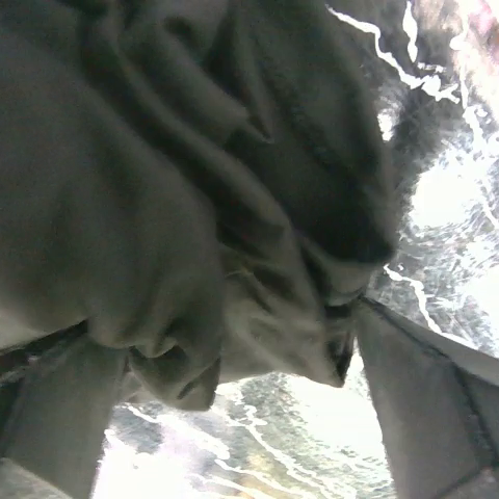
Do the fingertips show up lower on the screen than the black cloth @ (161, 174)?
Yes.
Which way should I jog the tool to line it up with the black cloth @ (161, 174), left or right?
Left.
